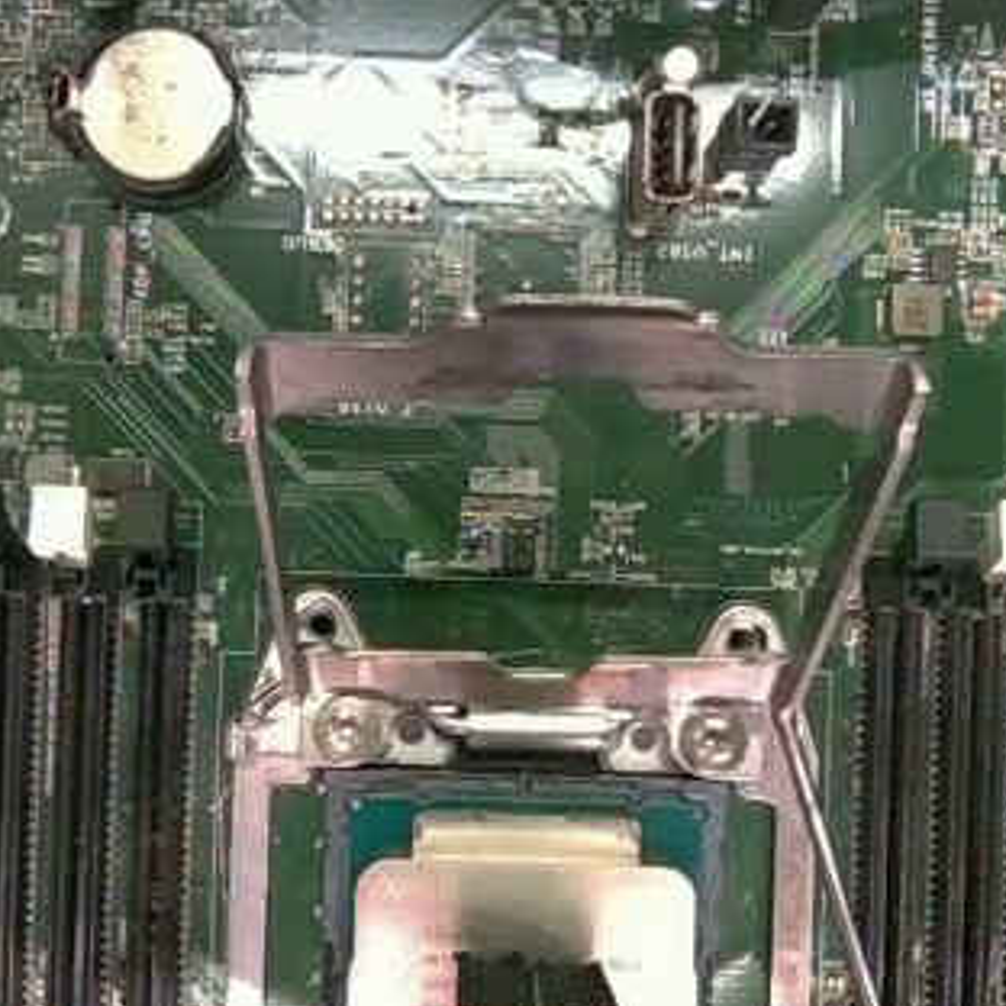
Question: Facing the camera, which way do I nudge the cpu so it gets nearer the coin battery at (156, 101), my left or right?
a) left
b) right
Answer: b

Question: Which object has less sideways clearance from the picture's right border, the socket or the cpu?
a) the cpu
b) the socket
Answer: a

Question: Suppose the image were accidentally flipped top-to-bottom. On which side of centre would the socket then be, right or left?
a) right
b) left
Answer: b

